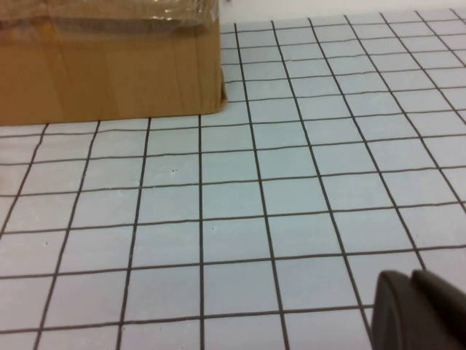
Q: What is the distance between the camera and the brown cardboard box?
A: 0.377 m
